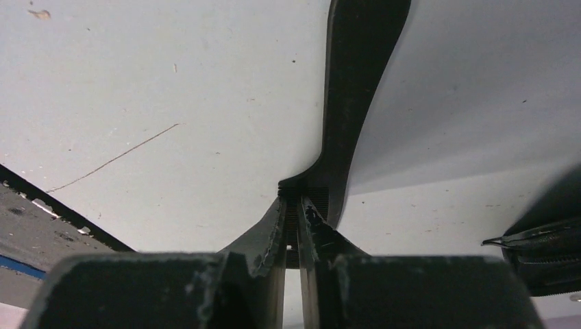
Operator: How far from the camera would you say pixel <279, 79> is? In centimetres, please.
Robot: Around 9.4 centimetres.
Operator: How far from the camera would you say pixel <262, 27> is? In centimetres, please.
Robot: Around 8.0 centimetres.
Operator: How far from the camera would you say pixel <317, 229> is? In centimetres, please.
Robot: Around 9.5 centimetres.
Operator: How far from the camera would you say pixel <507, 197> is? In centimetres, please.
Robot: Around 17.1 centimetres.
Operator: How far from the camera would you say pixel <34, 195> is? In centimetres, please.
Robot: Around 12.9 centimetres.
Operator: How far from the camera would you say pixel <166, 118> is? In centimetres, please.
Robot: Around 10.2 centimetres.
